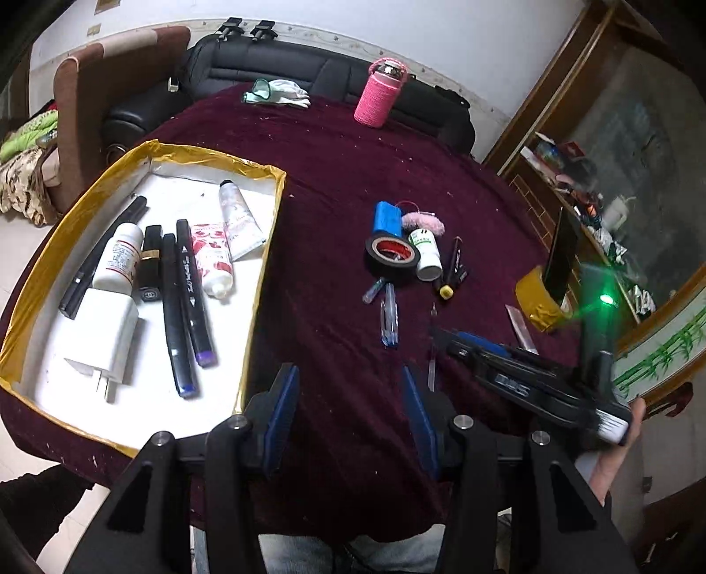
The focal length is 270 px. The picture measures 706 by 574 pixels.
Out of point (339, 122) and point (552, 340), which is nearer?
point (552, 340)

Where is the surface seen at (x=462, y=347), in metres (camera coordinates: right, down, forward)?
(0.081, 0.036, 0.184)

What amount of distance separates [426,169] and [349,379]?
48.6 cm

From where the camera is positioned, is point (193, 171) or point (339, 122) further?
point (339, 122)

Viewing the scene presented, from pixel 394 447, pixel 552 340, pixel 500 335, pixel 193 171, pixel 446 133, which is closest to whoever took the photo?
pixel 394 447

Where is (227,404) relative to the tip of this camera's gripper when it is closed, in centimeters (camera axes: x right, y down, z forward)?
(-7.9, 3.4, 2.3)

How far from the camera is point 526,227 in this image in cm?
56.2

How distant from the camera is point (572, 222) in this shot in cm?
33.0

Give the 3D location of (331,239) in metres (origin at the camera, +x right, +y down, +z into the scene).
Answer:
(-0.020, -0.062, 0.288)

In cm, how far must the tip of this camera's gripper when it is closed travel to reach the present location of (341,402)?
7.4

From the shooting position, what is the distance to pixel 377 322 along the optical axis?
24.6 centimetres

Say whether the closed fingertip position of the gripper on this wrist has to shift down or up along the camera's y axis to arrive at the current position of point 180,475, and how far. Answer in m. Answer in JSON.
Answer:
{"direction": "down", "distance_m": 0.020}

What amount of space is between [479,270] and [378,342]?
0.225 m

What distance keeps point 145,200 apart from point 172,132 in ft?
0.669

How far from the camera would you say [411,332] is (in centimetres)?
25.4

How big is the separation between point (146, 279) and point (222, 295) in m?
0.064

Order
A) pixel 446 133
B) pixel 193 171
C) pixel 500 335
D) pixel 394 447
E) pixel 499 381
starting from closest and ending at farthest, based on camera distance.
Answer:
pixel 499 381 → pixel 394 447 → pixel 193 171 → pixel 500 335 → pixel 446 133

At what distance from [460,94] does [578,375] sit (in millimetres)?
1918

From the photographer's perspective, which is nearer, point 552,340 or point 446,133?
point 552,340

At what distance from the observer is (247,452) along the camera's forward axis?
0.066m

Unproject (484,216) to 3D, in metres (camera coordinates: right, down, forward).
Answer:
(0.278, -0.168, 0.498)

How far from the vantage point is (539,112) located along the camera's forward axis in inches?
43.10

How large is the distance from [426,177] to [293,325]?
43.1 centimetres

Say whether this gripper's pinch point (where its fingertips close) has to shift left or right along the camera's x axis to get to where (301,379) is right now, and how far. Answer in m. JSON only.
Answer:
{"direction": "left", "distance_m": 0.035}

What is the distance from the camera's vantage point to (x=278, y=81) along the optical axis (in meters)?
0.467

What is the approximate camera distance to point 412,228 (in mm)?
333

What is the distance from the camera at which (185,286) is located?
174mm
